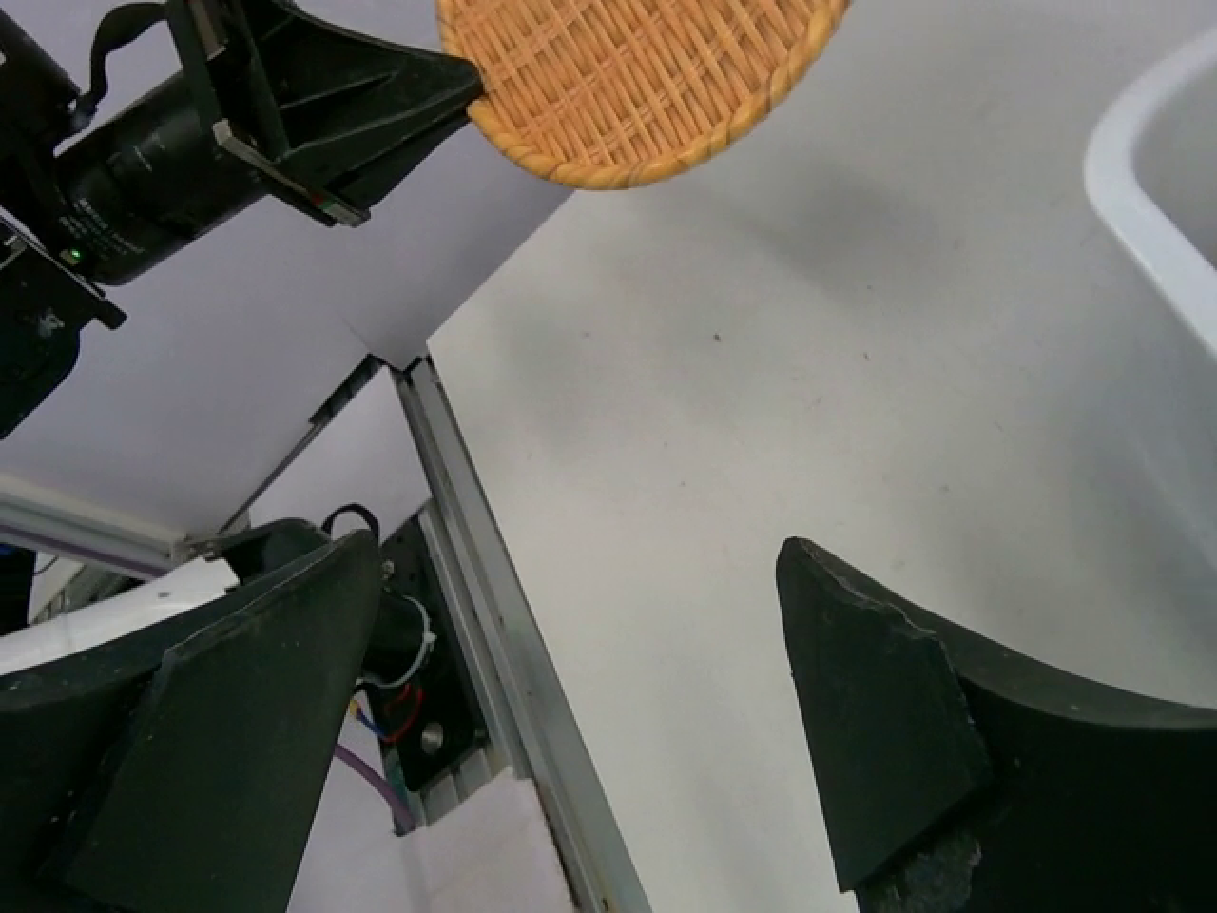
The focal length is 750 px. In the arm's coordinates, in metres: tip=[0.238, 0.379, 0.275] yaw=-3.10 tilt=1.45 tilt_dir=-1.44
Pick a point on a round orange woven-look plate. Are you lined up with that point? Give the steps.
Round orange woven-look plate: pixel (611, 94)
Going straight down, the gripper lands at: (918, 749)
Error right in the image ~ -0.010 m
Error up in the image ~ 0.194 m
Image right, in the arm's axes = (cos(yaw), sin(yaw)) = (cos(-3.10), sin(-3.10)) = (-0.999, -0.042)
Image up, in the arm's axes = (-sin(yaw), cos(yaw)) = (0.042, -0.999)
Move = error right * image right + error up * image up = -0.010 * (-0.999, -0.042) + 0.194 * (0.042, -0.999) = (0.018, -0.193) m
New position = tip + move = (0.238, 0.379) + (0.018, -0.193) = (0.256, 0.186) m
Length of the move = sqrt(0.018**2 + (-0.193)**2) = 0.194 m
Lined up (within 0.02 m)? 0.194 >= 0.02, so no
